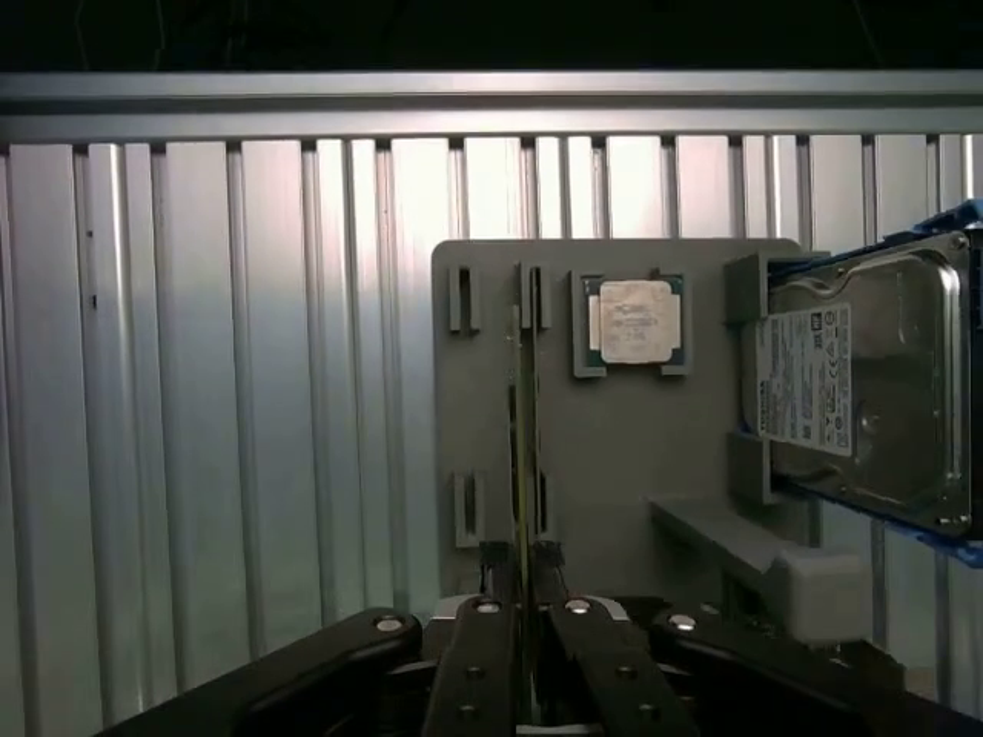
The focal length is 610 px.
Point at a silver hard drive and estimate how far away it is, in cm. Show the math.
Position in the image: (857, 353)
Endpoints: (855, 505), (860, 251)
Apparent size = √((860 - 855)² + (505 - 251)²) = 254 px
Physical size ≈ 10.1 cm
Distance from the camera = focal length · physical size / apparent size = 610 · 10.1 / 254 = 24.3 cm
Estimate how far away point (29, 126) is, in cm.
31.6
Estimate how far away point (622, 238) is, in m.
0.33
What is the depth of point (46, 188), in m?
0.32
